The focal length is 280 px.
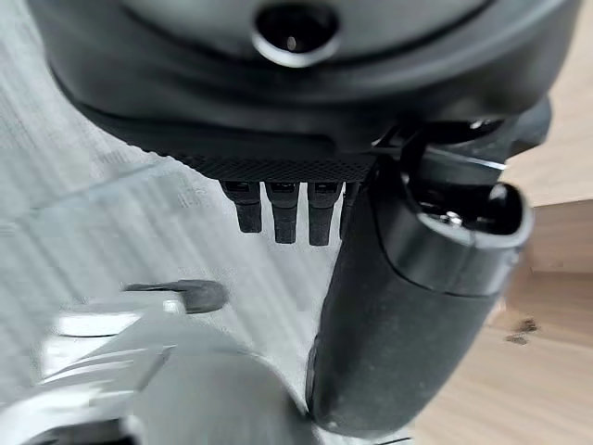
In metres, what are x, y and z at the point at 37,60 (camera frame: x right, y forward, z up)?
(-0.452, 0.455, 0.288)

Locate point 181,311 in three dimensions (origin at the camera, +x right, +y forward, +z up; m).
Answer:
(-0.120, 0.261, -0.071)

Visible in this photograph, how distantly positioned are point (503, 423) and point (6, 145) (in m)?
1.069

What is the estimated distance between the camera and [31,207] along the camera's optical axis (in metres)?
0.452

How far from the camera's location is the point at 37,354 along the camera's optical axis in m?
0.451

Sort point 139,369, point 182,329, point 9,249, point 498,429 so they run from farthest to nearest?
1. point 498,429
2. point 9,249
3. point 182,329
4. point 139,369

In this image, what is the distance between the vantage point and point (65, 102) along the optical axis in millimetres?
471

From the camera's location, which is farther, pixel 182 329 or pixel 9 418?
pixel 182 329

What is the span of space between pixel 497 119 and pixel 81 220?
605mm

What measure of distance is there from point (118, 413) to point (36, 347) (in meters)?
0.546

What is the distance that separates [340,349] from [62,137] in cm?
61.6

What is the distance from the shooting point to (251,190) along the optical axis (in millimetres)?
136

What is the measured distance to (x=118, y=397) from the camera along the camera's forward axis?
0.092 meters

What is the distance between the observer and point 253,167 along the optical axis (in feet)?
0.274

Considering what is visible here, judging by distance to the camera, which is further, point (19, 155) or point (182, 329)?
point (19, 155)

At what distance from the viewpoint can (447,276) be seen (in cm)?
5.1

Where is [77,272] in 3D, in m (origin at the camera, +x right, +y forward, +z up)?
(-0.395, 0.476, -0.063)

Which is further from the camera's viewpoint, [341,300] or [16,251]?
[16,251]

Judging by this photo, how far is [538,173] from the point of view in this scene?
21.05 inches

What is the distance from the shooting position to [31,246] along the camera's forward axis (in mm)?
451

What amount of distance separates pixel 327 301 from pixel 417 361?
2.4cm

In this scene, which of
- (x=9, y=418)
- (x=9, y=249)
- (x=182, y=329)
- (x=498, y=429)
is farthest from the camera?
(x=498, y=429)

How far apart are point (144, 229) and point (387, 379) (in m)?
0.558
